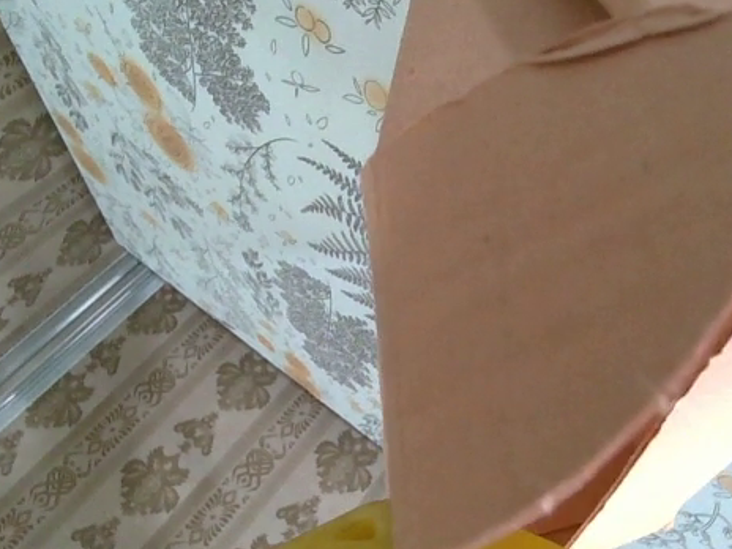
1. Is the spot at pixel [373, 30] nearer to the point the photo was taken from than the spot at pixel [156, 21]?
yes
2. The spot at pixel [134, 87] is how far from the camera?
The camera's distance to the spot at pixel [134, 87] comes out to 14.3 inches.
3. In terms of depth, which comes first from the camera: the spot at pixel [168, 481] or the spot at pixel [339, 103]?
In the comparison between the spot at pixel [168, 481] and the spot at pixel [339, 103], the closer to the camera is the spot at pixel [339, 103].
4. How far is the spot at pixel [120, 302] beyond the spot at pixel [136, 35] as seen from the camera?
The additional distance from the camera to the spot at pixel [120, 302], beyond the spot at pixel [136, 35], is 15.3 inches.
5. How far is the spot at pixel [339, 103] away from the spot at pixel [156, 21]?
The Euclidean distance from the spot at pixel [339, 103] to the spot at pixel [156, 21] measures 4.4 inches.
